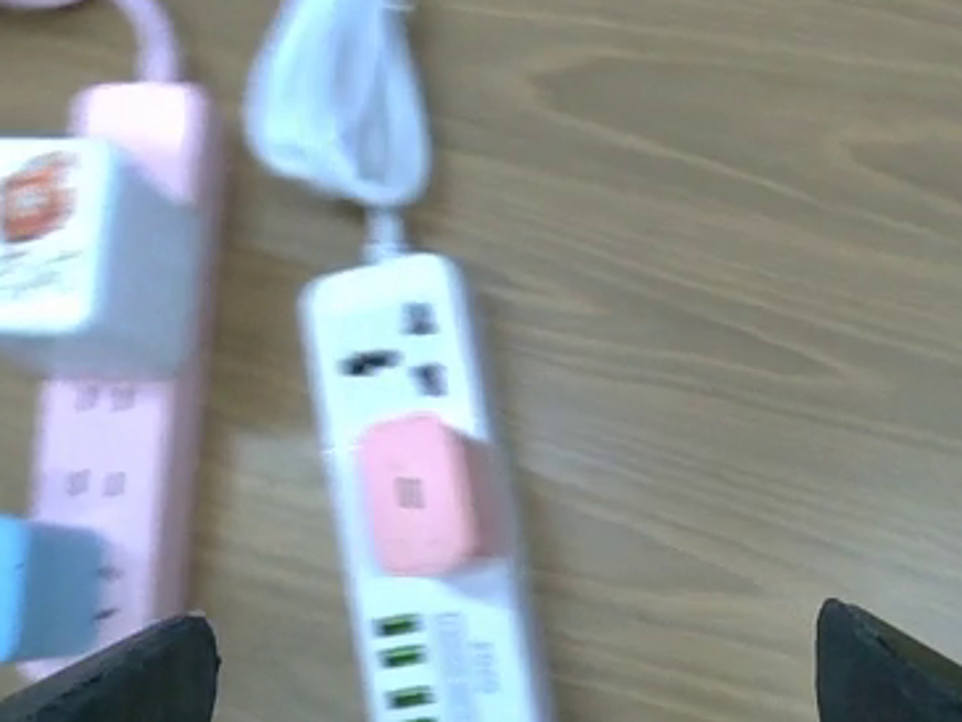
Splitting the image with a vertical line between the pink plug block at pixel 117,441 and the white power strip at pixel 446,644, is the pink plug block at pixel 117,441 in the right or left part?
left
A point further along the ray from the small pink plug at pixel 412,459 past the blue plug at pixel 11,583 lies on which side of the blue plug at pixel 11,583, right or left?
left
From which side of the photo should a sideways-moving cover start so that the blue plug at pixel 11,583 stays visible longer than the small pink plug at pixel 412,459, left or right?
right
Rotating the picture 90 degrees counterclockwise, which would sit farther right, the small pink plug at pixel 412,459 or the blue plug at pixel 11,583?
the blue plug
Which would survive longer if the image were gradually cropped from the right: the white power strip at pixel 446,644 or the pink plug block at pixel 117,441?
the pink plug block
